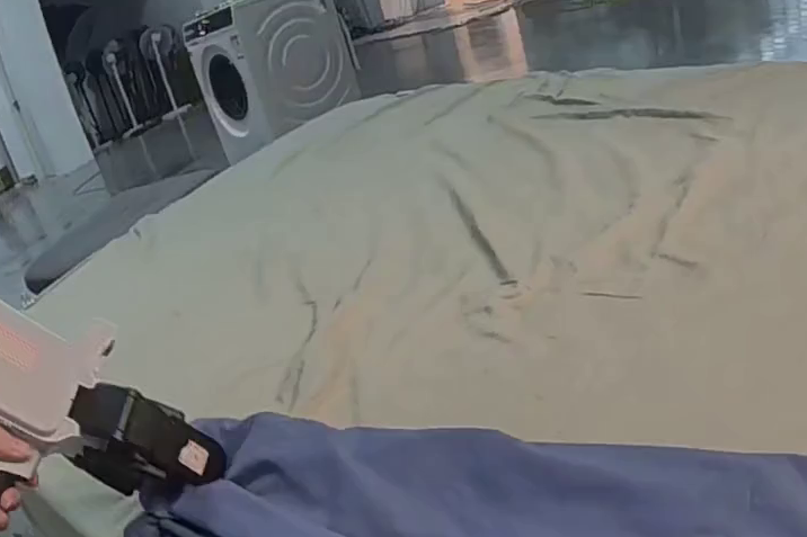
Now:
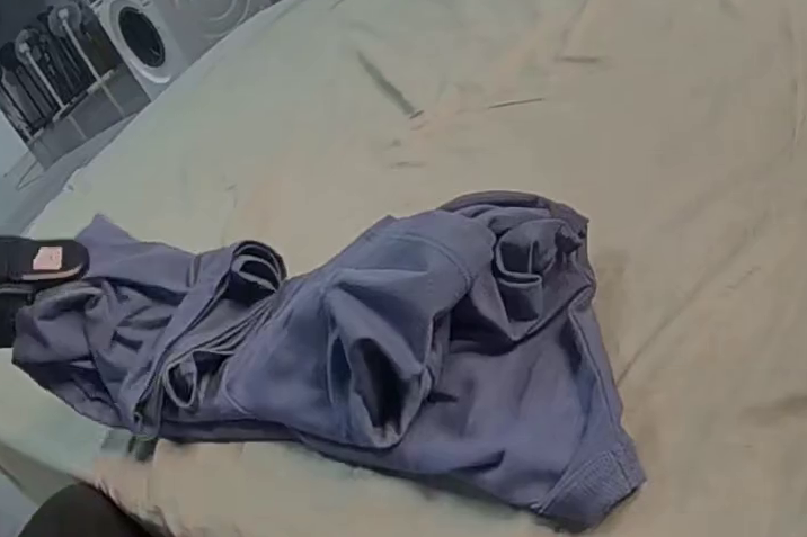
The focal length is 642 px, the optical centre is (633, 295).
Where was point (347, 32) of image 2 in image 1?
[440, 158]
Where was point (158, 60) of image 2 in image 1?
[239, 113]
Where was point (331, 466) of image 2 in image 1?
out of view
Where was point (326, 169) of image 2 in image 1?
[411, 316]
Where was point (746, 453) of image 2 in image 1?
out of view
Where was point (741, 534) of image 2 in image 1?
out of view
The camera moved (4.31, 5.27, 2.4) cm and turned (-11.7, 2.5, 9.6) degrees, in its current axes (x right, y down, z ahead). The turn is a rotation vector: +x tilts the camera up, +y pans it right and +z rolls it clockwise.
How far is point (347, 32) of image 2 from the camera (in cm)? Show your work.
Same point in image 1: (440, 158)
Lens distortion: too large to triangulate
Depth ≈ 82.0 cm
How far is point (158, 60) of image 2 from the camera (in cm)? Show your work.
Same point in image 1: (239, 113)
Lens distortion: too large to triangulate
Depth ≈ 226.1 cm
